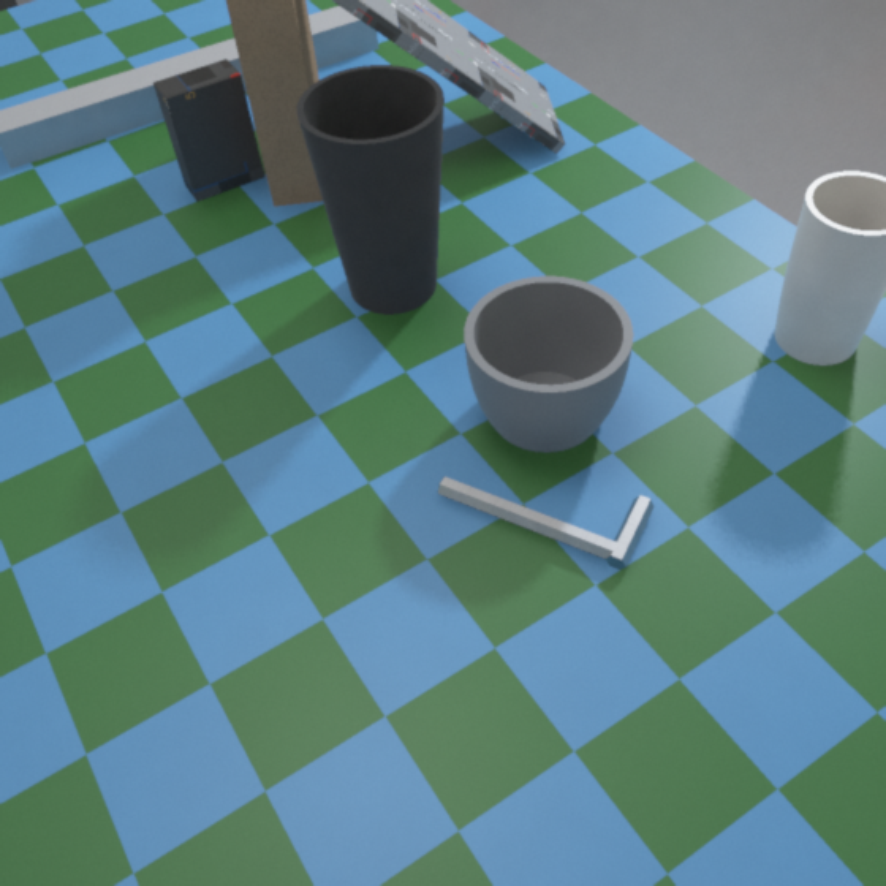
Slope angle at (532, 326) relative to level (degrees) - 80°
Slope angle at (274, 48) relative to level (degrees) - 90°
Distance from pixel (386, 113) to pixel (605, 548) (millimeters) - 232 millimeters
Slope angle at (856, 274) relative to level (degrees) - 89°
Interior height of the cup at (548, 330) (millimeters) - 47 millimeters
